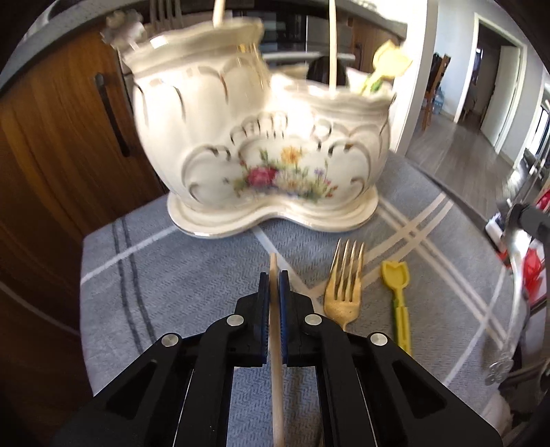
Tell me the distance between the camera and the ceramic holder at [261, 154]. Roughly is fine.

About 11 centimetres.

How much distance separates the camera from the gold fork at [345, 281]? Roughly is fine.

I'd say 15 centimetres.

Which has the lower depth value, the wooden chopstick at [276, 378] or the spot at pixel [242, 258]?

The wooden chopstick at [276, 378] is closest.

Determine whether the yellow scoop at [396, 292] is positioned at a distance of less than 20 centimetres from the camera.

Yes

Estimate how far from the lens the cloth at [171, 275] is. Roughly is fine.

15 centimetres from the camera.

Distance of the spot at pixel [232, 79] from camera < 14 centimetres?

Yes

